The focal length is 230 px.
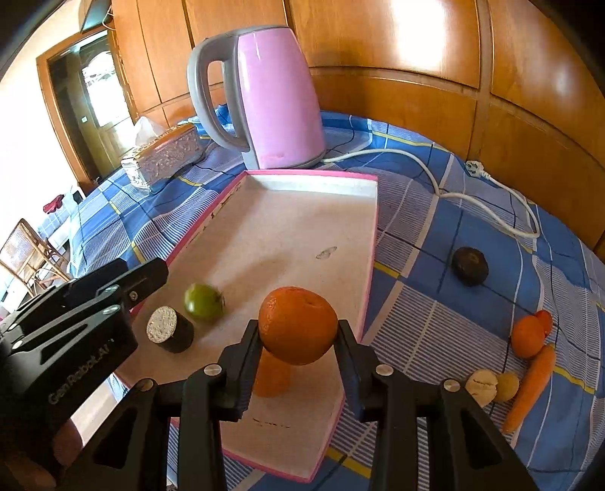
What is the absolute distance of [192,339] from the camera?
180 millimetres

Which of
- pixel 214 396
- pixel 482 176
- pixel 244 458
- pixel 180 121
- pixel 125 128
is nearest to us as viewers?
pixel 214 396

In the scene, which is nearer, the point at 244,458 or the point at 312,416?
the point at 244,458

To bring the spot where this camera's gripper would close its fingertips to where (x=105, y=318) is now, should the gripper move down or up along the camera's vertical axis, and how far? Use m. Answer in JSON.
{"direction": "up", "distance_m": 0.017}

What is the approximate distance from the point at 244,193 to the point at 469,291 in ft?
1.002

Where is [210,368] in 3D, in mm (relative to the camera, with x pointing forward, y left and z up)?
(77, 33, -40)

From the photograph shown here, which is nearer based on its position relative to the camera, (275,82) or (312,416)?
(312,416)

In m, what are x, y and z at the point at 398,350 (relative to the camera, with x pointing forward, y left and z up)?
(0.159, -0.078, -0.067)

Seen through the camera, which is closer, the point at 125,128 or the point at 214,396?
the point at 214,396

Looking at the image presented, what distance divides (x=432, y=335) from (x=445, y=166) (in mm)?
301

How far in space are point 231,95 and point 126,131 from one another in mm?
3924

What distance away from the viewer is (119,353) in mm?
63

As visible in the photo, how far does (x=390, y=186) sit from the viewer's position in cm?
27.8

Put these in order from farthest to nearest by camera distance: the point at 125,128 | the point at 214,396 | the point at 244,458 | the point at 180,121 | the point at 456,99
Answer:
the point at 125,128
the point at 180,121
the point at 456,99
the point at 244,458
the point at 214,396

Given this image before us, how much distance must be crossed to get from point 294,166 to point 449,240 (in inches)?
9.49

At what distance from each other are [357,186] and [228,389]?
26.0cm

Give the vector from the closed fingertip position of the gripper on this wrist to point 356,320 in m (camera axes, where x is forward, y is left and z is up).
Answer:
(0.048, -0.045, -0.008)

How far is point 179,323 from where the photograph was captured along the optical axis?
0.545 ft

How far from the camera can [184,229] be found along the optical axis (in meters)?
0.278

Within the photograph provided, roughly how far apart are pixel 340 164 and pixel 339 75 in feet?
0.755

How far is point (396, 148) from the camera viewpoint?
1.215 feet

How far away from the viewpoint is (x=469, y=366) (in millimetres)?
139

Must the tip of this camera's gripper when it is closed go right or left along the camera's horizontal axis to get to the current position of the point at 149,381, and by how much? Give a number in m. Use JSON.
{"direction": "left", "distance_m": 0.056}

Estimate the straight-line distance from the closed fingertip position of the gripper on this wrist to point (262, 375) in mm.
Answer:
40

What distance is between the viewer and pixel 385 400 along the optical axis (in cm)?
6.4

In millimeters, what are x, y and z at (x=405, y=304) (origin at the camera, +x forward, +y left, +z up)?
(185, -94, -35)

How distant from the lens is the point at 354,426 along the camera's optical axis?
0.126 m
